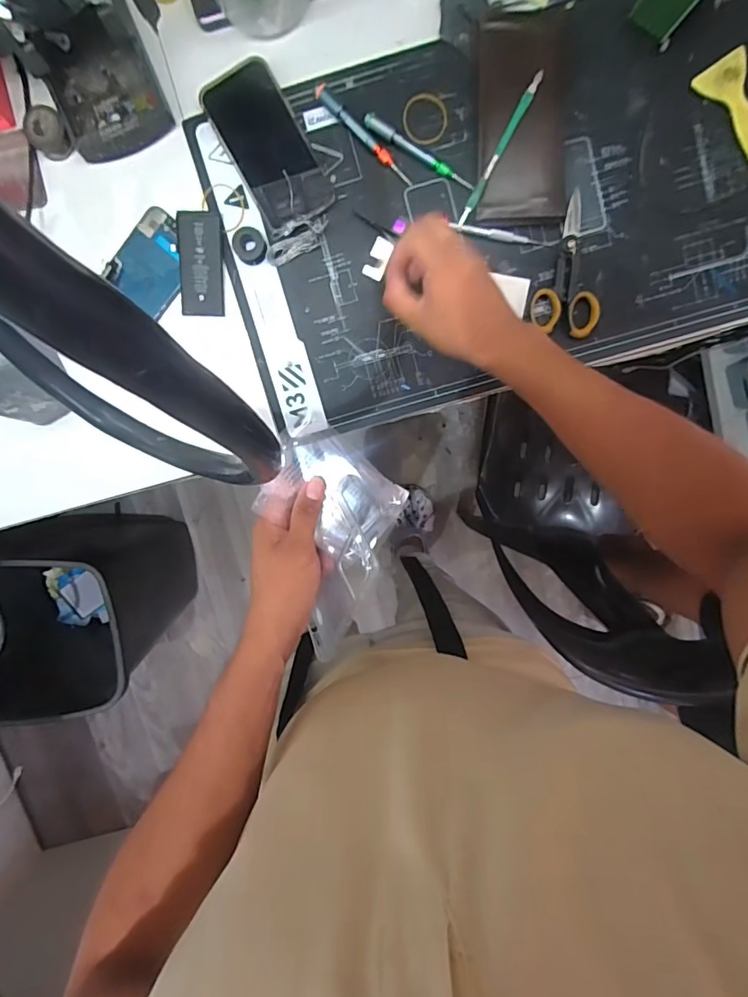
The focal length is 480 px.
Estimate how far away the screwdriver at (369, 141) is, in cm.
46.9
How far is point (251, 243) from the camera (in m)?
0.471
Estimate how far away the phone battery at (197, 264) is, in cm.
48.6
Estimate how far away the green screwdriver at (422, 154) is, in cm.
47.2
